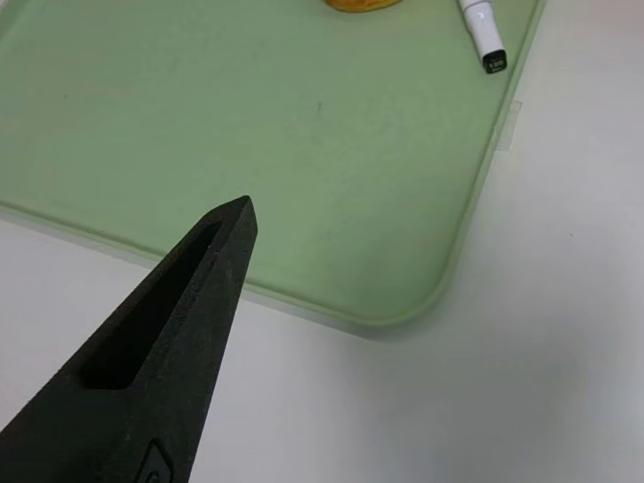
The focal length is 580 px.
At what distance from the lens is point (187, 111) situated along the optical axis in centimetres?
36.6

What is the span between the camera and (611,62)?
0.28m

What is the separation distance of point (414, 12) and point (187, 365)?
0.30 metres

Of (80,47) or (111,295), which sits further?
(80,47)

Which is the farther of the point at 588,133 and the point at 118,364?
the point at 588,133

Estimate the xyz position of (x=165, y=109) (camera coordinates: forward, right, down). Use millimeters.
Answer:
(373, -93, -81)

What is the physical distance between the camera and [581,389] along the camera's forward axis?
0.23 metres

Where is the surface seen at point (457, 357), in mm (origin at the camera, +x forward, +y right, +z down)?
(251, 61, 52)

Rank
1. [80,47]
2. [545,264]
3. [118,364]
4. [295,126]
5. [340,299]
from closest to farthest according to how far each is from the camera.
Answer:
[118,364] < [545,264] < [340,299] < [295,126] < [80,47]

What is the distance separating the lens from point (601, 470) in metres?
0.21

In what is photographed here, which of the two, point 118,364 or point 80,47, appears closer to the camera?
point 118,364

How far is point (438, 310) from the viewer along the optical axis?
262mm

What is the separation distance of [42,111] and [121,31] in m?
0.07

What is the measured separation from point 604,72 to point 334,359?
0.20 meters

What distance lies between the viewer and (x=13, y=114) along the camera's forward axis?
420mm

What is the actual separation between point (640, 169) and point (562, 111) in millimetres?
50

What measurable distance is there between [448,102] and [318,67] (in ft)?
0.28

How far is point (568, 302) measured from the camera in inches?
9.50

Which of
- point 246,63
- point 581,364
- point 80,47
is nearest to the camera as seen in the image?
point 581,364

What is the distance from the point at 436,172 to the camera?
28.9 cm

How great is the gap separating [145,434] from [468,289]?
8.05 inches

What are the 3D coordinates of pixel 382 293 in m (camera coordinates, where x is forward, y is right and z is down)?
(0.274, 0.030, 0.025)

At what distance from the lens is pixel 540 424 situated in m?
0.23
